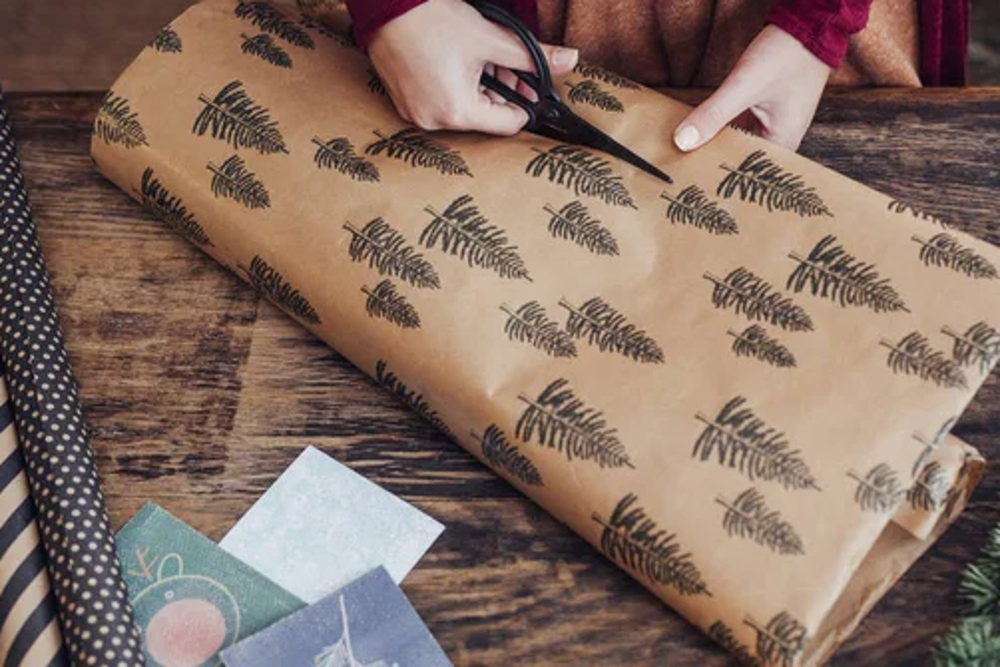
How far back from the lens is the brown paper sheet @ column 604, row 309, in cm? Round it. It's 101cm away.
Let me know the depth of the light blue patterned card @ column 329, row 528. Use cm. Round it. Maybe 102cm.
Please report the distance between the lens and the scissors @ column 548, row 100. Use cm. Round it. 107cm from the camera.
At what distance from the camera does the spot at pixel column 871, row 419 appear, in cm? Round it. 95cm from the camera.
